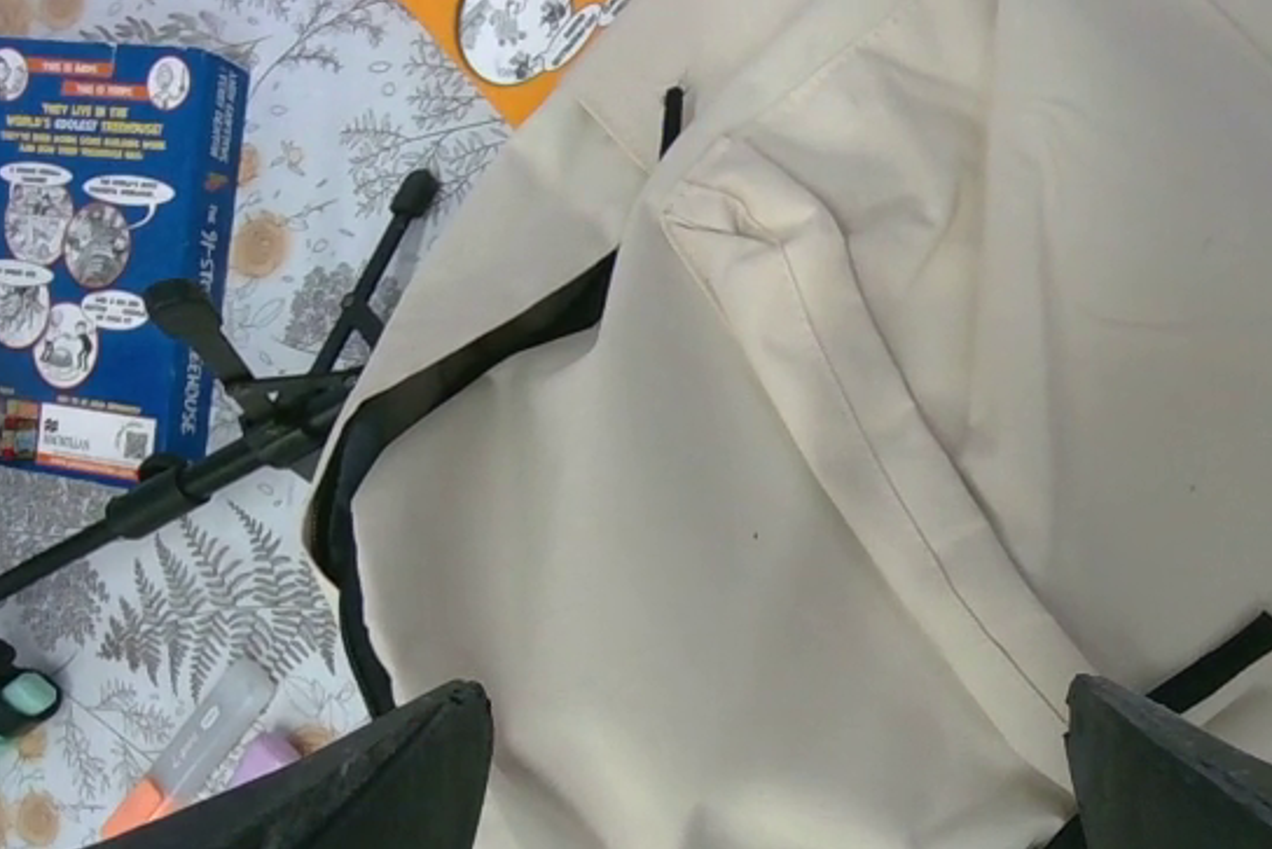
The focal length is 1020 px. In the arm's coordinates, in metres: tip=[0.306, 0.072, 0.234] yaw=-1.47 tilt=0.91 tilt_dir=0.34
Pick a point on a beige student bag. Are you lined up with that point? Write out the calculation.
Beige student bag: pixel (1097, 335)
Spot straight below the gripper: (947, 628)
Gap right in the picture ≈ 0.045 m
Gap up in the picture ≈ 0.087 m
Picture right, in the arm's axes = (cos(yaw), sin(yaw)) = (cos(-1.47), sin(-1.47)) = (0.101, -0.995)
Picture up, in the arm's axes = (-sin(yaw), cos(yaw)) = (0.995, 0.101)
Move = gap right × picture right + gap up × picture up = 0.045 × (0.101, -0.995) + 0.087 × (0.995, 0.101) = (0.091, -0.036) m
New position = tip + move = (0.306, 0.072) + (0.091, -0.036) = (0.397, 0.036) m
Length of the move = √(0.091² + (-0.036)²) = 0.098 m
Lined up (within 0.02 m)? 0.098 ≥ 0.02, so no
